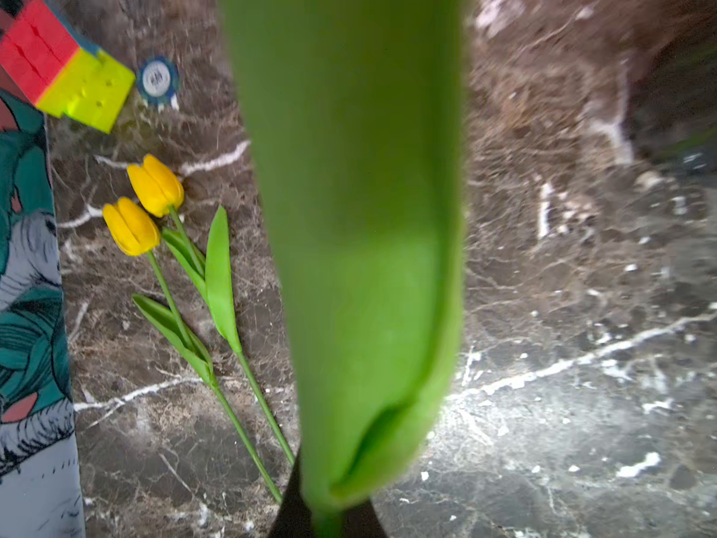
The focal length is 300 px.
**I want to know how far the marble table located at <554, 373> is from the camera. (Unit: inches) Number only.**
9.7

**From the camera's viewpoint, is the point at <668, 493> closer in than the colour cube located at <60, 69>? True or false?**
false

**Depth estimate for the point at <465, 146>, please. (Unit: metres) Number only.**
0.241

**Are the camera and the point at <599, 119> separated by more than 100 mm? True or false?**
true

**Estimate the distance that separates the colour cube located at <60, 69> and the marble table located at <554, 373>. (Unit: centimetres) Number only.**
42.1

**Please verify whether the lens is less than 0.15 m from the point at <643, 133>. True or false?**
false

